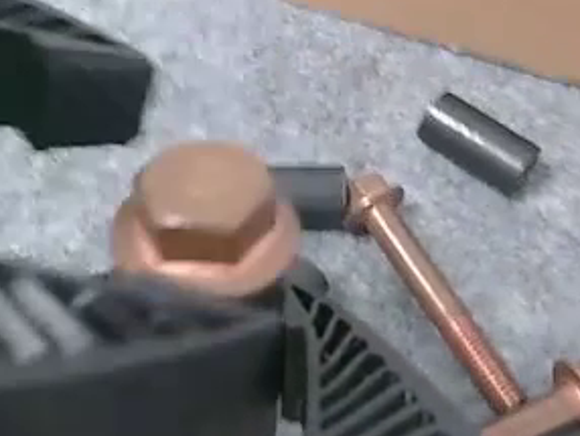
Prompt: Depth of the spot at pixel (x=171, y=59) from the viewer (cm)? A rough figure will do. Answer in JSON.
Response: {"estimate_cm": 31}

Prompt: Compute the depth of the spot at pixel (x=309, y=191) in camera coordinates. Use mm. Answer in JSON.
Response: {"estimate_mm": 263}

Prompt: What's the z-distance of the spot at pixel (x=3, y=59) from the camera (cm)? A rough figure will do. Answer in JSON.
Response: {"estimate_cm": 11}

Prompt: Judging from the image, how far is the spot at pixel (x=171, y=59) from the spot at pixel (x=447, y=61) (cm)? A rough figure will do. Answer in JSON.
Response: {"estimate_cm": 9}

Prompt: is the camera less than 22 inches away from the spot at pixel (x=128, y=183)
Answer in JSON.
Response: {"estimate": true}

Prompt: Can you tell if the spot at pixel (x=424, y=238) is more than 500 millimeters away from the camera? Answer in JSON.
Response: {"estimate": false}

